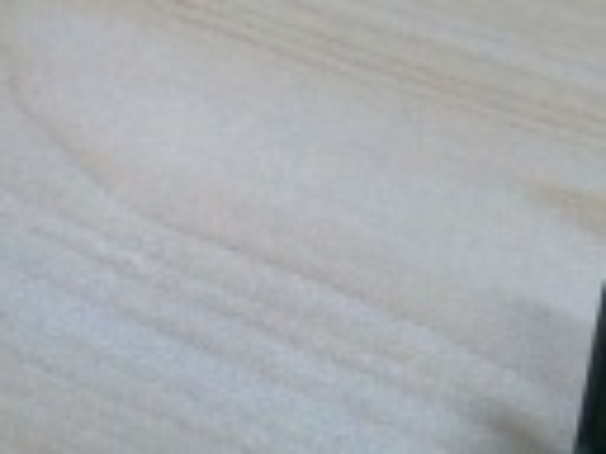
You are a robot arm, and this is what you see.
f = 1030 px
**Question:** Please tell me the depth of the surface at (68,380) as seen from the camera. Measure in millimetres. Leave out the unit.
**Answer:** 105

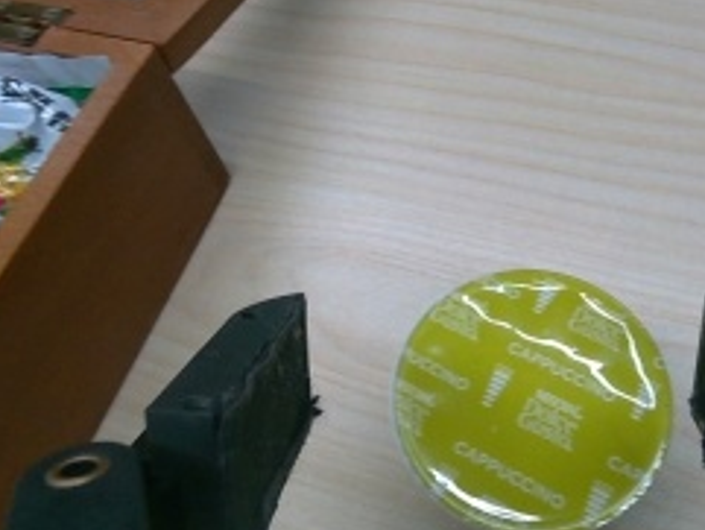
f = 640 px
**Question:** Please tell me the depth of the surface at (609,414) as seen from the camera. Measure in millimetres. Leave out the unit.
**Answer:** 110

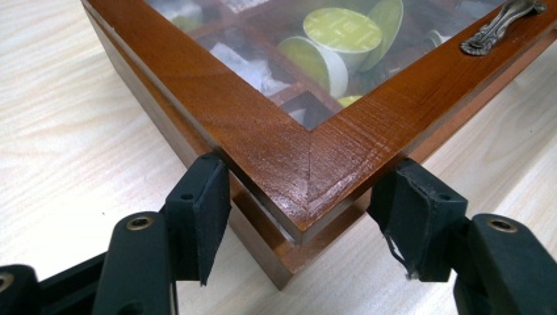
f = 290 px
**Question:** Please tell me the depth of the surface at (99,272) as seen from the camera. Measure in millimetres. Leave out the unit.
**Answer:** 64

